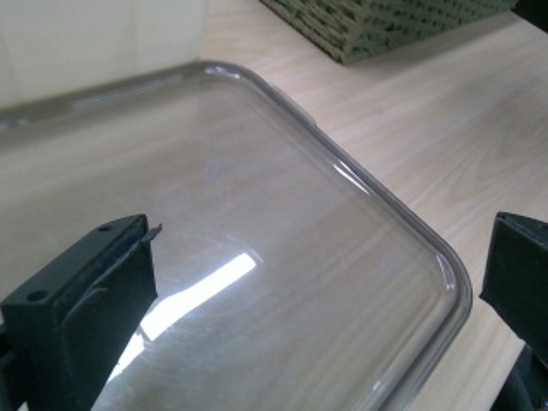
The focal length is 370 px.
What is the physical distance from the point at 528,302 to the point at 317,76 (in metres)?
0.230

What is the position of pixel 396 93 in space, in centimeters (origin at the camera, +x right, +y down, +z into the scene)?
(9.4, -8.6, 28.3)

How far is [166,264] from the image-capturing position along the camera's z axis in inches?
5.94

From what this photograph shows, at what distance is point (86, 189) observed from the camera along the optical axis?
0.163 m

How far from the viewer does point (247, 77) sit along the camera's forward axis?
242 mm

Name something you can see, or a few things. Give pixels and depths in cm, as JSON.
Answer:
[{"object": "lid", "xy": [279, 223], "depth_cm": 17.8}]

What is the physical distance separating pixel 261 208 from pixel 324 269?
0.139 feet

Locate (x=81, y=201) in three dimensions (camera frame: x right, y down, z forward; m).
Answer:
(-0.082, -0.002, 0.159)

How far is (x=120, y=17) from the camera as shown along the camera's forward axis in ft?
0.584

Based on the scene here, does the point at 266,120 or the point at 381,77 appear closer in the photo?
the point at 266,120

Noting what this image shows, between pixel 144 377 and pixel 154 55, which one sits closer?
pixel 144 377

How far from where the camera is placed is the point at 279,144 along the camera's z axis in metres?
0.212

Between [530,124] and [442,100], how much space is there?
0.279 ft

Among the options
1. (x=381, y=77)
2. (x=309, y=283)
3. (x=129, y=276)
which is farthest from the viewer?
(x=381, y=77)

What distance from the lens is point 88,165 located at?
0.559 feet

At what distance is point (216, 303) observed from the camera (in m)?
0.146

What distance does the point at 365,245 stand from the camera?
0.602 ft

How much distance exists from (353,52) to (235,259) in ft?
0.662
